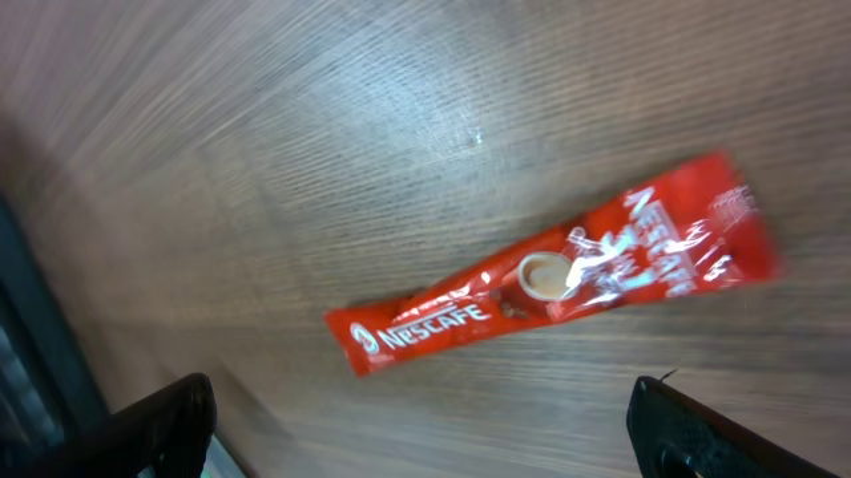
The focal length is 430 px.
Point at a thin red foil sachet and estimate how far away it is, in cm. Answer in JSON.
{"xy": [672, 243], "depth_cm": 11.4}
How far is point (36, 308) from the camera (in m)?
0.436
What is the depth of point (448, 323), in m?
0.160
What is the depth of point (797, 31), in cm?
9.1
